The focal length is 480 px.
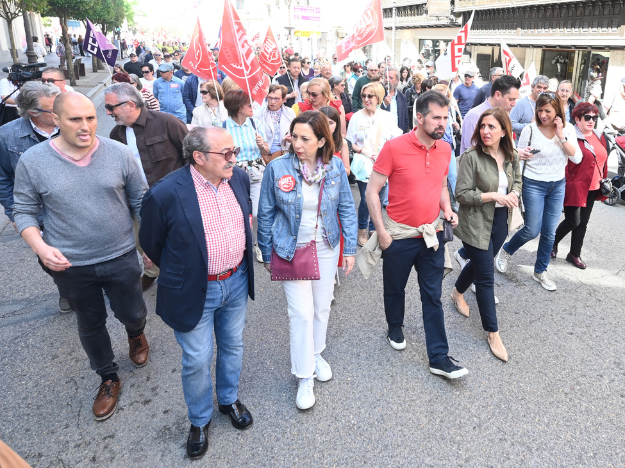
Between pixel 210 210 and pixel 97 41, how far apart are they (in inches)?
447

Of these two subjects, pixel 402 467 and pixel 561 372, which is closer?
pixel 402 467

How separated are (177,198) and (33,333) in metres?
2.51

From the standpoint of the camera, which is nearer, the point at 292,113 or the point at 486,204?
the point at 486,204

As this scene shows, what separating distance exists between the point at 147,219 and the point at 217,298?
0.58 metres

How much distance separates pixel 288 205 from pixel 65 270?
1.41m

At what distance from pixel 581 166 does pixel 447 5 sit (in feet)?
92.7

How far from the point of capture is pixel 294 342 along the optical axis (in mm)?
3185

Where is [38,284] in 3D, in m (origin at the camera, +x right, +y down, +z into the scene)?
(-2.85, 0.53, 5.00)

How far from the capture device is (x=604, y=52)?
55.8 ft

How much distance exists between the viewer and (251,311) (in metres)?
4.45

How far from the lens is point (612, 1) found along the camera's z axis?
650 inches

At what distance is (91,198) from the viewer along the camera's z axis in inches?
113

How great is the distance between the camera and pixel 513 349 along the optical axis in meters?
3.83

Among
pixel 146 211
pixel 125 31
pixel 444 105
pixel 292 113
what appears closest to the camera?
pixel 146 211

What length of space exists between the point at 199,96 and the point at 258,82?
3.83m

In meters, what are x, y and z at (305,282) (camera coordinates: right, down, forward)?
(-0.05, 0.31, 3.14)

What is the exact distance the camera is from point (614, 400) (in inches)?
127

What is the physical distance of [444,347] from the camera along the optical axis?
3453mm

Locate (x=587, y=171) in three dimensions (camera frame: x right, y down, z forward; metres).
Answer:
(2.79, -0.63, 4.90)

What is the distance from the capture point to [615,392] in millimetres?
3311

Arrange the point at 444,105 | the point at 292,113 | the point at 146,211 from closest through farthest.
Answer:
1. the point at 146,211
2. the point at 444,105
3. the point at 292,113

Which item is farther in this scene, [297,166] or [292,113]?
[292,113]
